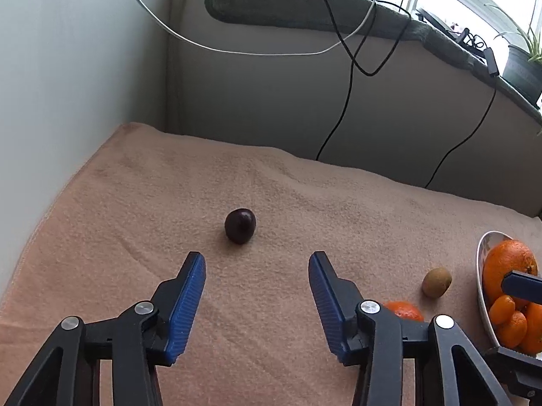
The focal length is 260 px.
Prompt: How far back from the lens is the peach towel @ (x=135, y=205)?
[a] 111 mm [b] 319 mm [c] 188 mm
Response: [c]

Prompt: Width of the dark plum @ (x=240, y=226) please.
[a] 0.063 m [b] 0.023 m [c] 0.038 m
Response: [b]

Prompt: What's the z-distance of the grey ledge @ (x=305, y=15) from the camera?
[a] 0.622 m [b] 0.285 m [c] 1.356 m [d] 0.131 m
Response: [b]

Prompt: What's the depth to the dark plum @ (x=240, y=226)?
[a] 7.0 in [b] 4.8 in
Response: [a]

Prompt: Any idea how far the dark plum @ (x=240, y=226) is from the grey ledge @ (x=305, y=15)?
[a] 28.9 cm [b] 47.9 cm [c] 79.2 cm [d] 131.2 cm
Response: [a]

